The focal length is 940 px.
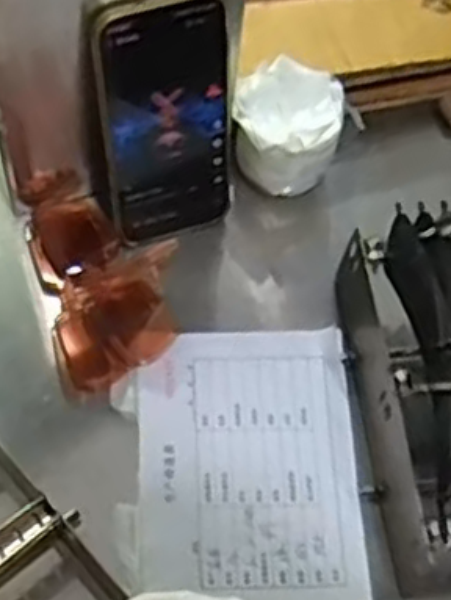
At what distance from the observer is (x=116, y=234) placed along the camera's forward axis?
621 millimetres

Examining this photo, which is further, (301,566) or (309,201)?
(309,201)

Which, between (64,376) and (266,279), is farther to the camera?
(266,279)

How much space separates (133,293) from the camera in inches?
23.41

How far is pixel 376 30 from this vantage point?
684 mm

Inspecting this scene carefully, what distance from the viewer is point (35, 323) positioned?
1.900 ft

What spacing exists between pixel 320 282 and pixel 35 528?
288 mm

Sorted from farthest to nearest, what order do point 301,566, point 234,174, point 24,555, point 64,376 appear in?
1. point 234,174
2. point 64,376
3. point 301,566
4. point 24,555

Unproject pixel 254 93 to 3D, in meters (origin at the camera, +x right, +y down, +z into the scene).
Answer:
(0.018, -0.129, 0.621)

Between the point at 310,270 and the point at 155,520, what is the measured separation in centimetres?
22.6

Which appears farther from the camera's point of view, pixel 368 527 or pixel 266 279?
pixel 266 279

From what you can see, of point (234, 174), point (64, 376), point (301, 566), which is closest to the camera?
point (301, 566)

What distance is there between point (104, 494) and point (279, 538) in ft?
0.340

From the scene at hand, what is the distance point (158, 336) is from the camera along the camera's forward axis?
583 millimetres

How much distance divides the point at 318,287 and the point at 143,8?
23.3cm

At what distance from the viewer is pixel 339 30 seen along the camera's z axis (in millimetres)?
683

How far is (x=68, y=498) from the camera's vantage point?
1.743ft

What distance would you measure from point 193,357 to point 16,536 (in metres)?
0.168

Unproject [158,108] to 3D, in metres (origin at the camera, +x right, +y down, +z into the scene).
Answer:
(-0.039, -0.109, 0.560)

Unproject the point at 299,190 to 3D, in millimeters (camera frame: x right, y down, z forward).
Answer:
(50, -74, 664)

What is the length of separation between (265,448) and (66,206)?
0.212m

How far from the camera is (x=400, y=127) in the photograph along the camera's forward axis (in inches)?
27.33

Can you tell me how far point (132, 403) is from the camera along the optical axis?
561 mm
